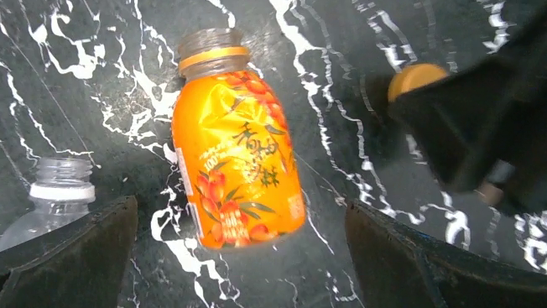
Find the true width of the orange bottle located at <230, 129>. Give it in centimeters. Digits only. 5.9
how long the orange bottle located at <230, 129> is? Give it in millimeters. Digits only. 112
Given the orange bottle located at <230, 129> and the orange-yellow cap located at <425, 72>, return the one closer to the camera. orange bottle
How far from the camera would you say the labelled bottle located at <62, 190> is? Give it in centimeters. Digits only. 18.2
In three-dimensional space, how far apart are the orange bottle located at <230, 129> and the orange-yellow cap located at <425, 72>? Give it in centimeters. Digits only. 13.5
